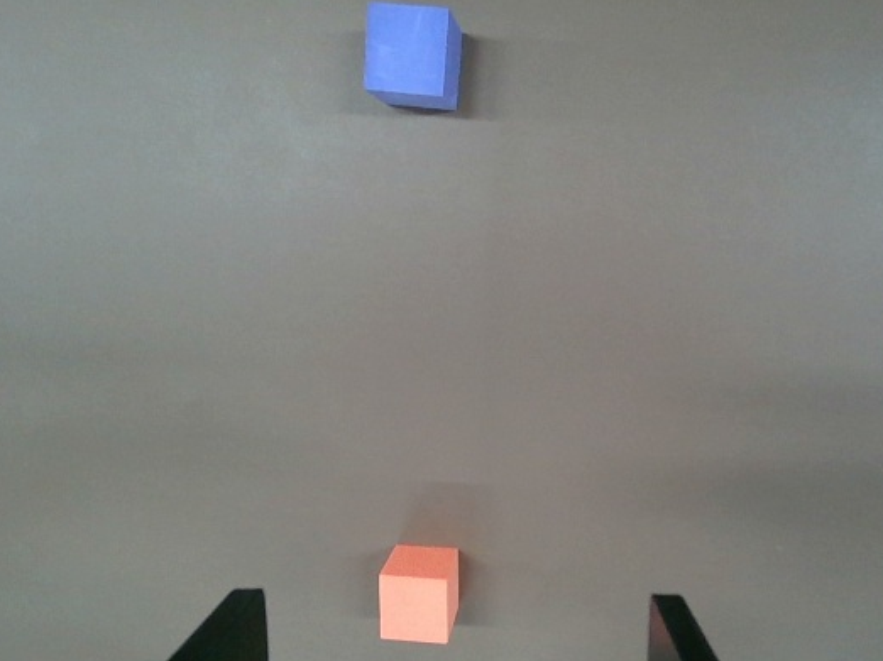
Operator: Which direction, right or left, would the blue block at [413, 39] travel in this view if relocated to the gripper's other side?
Robot: Right.
Operator: Shifting the gripper to the camera's left: is that moving closer to the orange block at [418, 580]?
Robot: Yes.
Operator: Which answer, left or right, is the true side of the gripper where the orange block at [418, 580] sits in the camera view?
Robot: Left.
